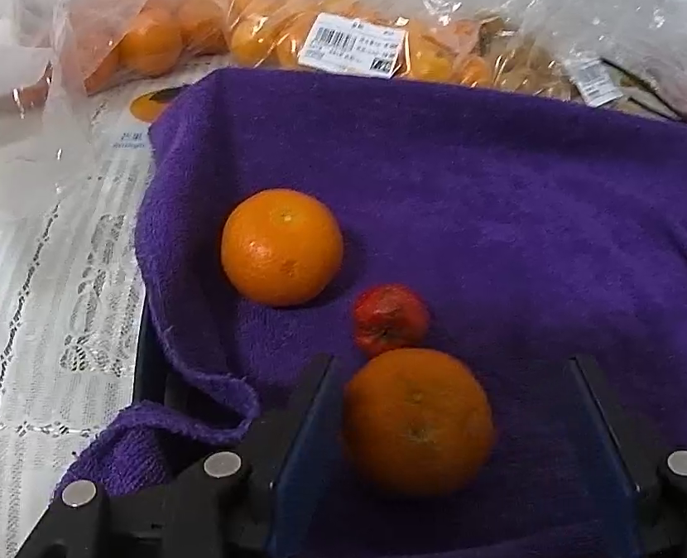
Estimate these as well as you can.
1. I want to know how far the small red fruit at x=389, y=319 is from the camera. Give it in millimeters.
155
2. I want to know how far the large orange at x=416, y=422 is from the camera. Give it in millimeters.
120
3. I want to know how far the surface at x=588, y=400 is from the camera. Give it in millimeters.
89
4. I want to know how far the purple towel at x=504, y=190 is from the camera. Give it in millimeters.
234
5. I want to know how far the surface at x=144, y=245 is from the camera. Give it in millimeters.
145
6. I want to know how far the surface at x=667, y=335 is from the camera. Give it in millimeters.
182
